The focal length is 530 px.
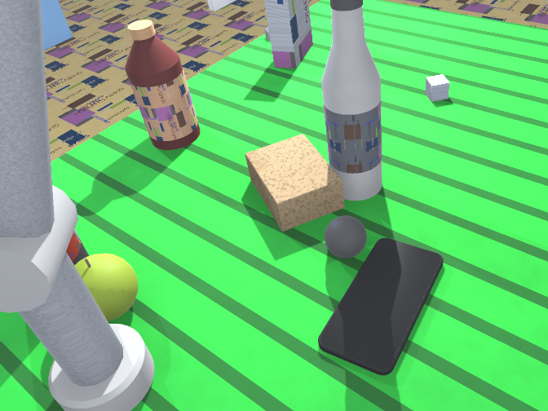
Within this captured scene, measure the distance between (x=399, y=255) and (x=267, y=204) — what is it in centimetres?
16.6

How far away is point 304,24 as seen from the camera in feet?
2.837

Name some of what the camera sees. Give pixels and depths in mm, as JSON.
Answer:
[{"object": "bottle", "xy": [352, 104], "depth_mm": 516}, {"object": "ball", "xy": [345, 236], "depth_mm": 507}, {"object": "phone", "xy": [382, 306], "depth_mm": 475}]

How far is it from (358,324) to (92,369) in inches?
8.70

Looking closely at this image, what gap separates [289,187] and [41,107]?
31.7 centimetres

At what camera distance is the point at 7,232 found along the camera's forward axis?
12.56 inches

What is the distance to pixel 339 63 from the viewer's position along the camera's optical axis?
1.643 feet

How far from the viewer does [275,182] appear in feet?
1.899

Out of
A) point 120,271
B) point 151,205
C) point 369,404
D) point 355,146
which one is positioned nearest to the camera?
point 369,404

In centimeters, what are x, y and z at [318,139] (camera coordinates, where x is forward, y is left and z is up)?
(70.0, -5.9, 8.7)

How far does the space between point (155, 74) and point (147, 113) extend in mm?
61

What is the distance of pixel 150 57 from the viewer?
655 millimetres

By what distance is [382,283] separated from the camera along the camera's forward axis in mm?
494

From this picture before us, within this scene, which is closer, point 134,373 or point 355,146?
point 134,373

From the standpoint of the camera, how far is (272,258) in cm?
55.1

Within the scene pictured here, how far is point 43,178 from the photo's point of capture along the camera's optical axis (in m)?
0.313

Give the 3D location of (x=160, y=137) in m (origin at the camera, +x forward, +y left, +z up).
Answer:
(0.720, 0.152, 0.091)

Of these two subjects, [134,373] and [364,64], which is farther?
[364,64]
